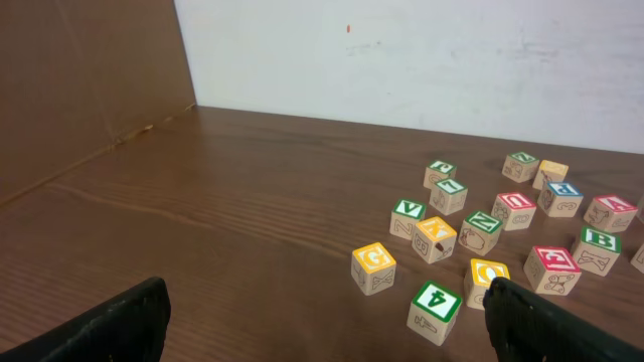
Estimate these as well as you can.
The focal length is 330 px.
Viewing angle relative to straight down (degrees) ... 57°
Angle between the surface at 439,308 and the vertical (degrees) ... 89°
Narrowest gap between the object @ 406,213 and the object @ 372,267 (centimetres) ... 5.3 centimeters
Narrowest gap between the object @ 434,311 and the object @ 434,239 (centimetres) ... 5.3 centimeters
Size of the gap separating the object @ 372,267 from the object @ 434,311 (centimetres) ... 3.0 centimeters
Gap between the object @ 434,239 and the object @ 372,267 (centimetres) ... 4.5 centimeters
